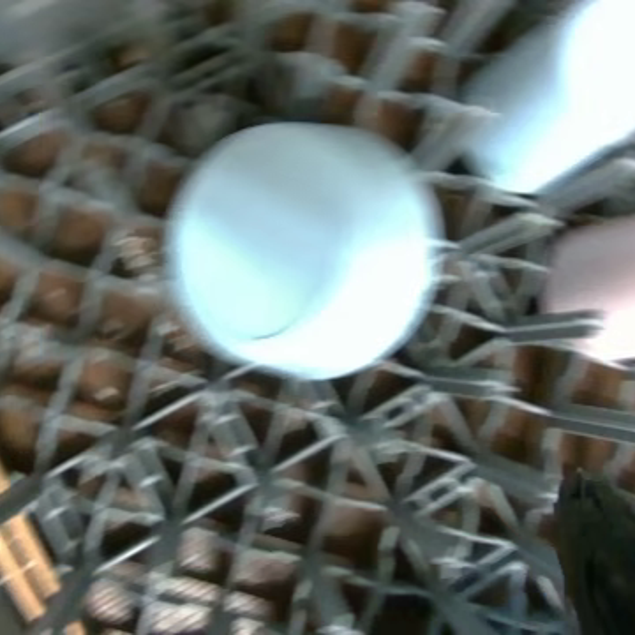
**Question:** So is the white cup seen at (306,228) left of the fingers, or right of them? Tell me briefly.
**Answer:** Right, as far as I can tell.

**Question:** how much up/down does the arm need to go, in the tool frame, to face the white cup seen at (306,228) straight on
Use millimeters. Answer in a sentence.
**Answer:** Go 11 millimeters up.

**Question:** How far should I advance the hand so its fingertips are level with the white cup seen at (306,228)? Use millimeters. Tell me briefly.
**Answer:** 140 millimeters ahead.

